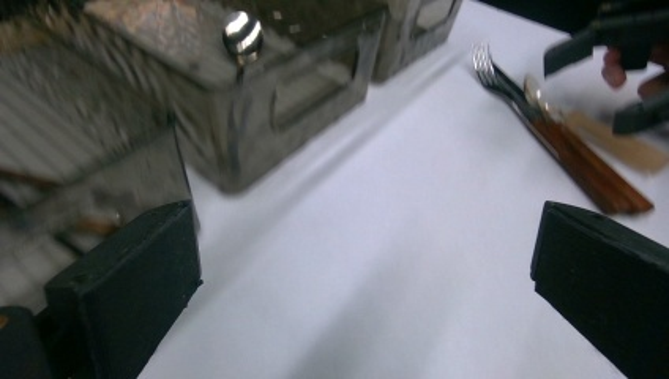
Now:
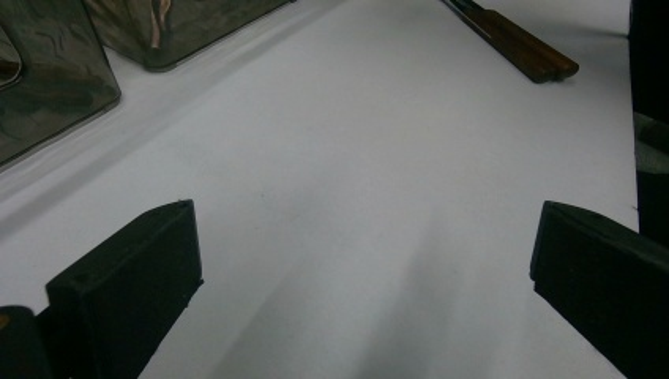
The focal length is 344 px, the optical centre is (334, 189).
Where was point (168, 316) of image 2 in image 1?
on the gripper
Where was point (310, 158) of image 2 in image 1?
[380, 317]
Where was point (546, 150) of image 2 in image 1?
hidden
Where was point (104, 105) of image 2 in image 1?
hidden
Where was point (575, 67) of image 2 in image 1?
[649, 206]
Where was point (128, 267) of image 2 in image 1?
on the gripper
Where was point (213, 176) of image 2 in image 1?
[287, 337]
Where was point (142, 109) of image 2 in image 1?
[219, 246]
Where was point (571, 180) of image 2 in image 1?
hidden
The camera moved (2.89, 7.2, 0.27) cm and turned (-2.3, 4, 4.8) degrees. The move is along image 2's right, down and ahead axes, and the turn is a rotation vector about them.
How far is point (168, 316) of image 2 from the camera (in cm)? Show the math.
In image 1: it moves with the camera, so can't triangulate
Depth ≈ 7.4 cm
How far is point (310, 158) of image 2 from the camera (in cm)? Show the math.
In image 1: (380, 317)
Lens distortion: small
Without the rotation = (380, 317) rotated by (2.3, -4, -4.8) degrees = (365, 297)
Disparity in y = 297 - 158 = 139 px
Pixels from centre = 297 - 189 = 108 px
Depth = (focal length * move down - pixels from centre * move ahead) / disparity = (344 * 7.2 - 108 * 0.27) / 139 = (2476.8 - 29.16) / 139 = 2447.64 / 139 = 17.6 cm
